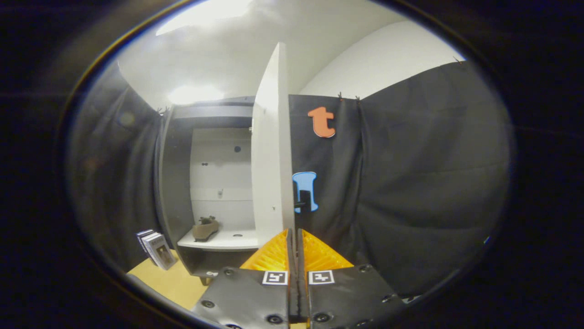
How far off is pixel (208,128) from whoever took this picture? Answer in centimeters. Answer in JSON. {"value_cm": 69.7}
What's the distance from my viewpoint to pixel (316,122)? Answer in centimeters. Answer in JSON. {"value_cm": 94.3}
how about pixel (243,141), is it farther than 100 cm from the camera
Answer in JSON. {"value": false}
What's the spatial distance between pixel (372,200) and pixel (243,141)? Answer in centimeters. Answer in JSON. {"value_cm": 86.1}
